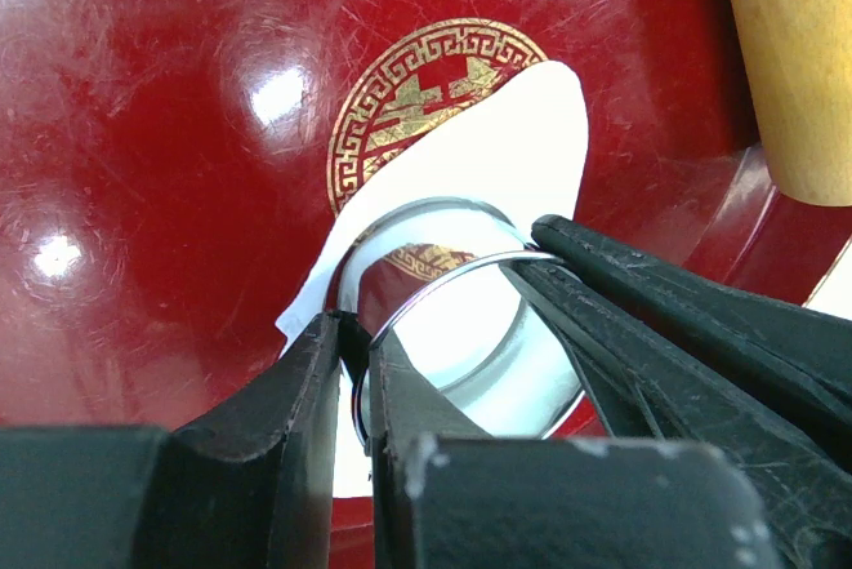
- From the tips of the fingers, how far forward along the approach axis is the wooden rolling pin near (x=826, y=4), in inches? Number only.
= 1.8
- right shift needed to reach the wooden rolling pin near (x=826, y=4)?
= yes
